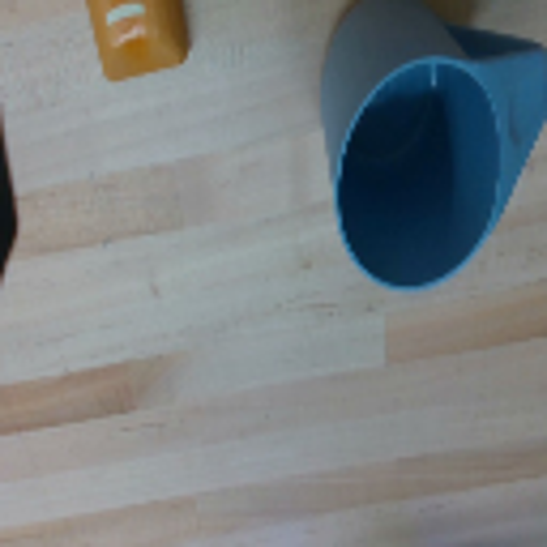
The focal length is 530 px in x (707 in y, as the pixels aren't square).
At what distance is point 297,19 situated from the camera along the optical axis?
0.327m

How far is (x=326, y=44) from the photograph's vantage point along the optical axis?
1.094ft

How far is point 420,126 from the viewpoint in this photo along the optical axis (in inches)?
14.10

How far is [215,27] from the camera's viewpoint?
0.326 metres

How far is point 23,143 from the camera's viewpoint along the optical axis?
1.149ft

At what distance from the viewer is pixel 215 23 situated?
0.326 meters

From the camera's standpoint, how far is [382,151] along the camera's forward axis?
1.186 ft

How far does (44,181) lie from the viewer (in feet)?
1.183

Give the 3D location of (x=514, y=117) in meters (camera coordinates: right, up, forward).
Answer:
(0.115, 0.055, 0.255)
